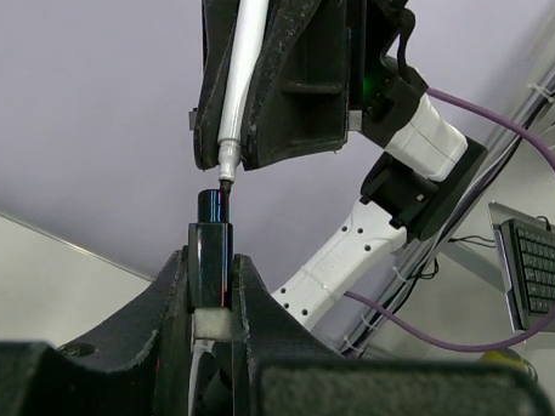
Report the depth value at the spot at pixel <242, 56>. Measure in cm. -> 14.9
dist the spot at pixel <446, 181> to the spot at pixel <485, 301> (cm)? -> 50.9
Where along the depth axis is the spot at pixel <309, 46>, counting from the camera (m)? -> 0.194
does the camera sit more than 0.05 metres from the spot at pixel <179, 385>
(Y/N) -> Y
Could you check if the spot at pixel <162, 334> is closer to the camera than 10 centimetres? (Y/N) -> Y
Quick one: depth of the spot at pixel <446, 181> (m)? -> 0.522
